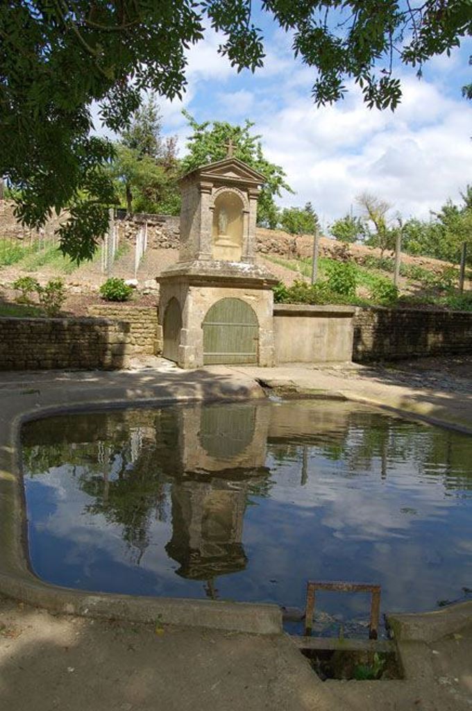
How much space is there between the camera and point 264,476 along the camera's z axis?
646 cm

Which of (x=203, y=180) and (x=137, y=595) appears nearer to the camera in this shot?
(x=137, y=595)

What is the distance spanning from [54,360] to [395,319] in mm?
10599

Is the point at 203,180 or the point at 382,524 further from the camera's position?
the point at 203,180

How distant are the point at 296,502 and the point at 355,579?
5.19ft

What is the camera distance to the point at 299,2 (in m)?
5.34

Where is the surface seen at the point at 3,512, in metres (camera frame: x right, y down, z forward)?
(-1.90, 1.28, 4.79)

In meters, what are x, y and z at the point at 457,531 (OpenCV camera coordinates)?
(1.93, 1.54, 5.12)

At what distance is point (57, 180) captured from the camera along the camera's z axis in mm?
5227

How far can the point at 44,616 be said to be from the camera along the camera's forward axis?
3.02 m

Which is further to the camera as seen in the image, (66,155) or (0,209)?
(0,209)

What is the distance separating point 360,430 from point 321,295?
335 inches

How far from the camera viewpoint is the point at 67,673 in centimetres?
258

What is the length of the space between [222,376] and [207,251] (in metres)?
3.32

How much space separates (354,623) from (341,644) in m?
0.68

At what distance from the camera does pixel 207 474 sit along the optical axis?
21.0ft

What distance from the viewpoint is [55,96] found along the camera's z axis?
426 cm

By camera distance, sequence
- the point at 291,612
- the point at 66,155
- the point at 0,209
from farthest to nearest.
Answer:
the point at 0,209
the point at 66,155
the point at 291,612

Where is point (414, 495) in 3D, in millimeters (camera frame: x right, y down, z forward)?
(1829, 1437, 6020)

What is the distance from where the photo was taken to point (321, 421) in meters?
9.35

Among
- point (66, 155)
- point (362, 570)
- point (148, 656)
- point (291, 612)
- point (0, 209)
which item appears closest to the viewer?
point (148, 656)

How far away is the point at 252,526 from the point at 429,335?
1548 centimetres

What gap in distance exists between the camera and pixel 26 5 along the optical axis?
444cm
